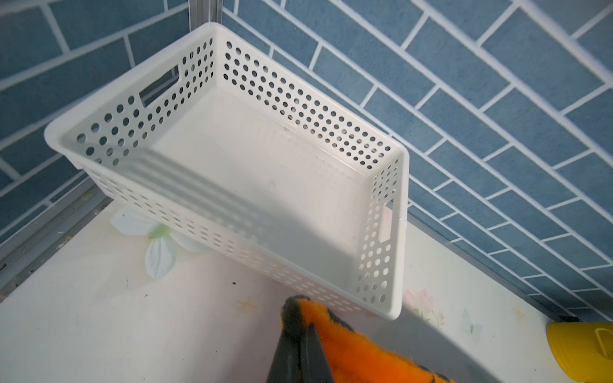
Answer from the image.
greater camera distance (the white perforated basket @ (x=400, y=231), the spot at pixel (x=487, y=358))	The spot at pixel (x=487, y=358).
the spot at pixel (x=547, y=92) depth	0.231m.
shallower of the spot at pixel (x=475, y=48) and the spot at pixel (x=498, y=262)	The spot at pixel (x=475, y=48).
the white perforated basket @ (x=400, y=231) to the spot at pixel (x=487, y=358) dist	0.272m.
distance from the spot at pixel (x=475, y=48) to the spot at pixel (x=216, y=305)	0.379m.
